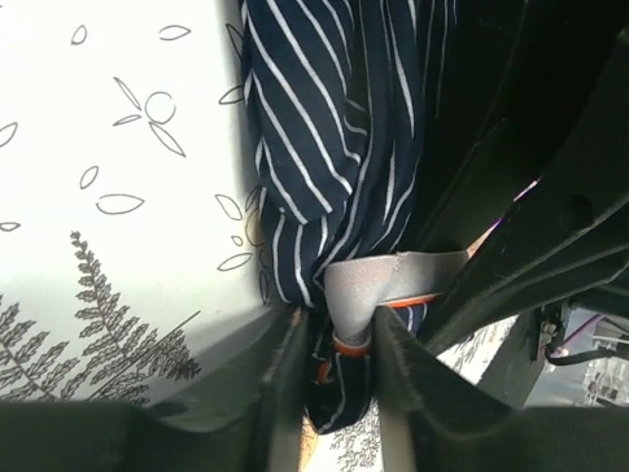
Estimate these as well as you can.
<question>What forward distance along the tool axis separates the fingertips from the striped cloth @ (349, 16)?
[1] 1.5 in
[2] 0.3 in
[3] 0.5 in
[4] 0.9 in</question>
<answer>1</answer>
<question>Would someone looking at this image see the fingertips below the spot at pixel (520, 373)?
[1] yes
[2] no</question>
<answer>2</answer>
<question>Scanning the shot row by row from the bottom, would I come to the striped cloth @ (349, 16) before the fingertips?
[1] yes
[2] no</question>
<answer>2</answer>
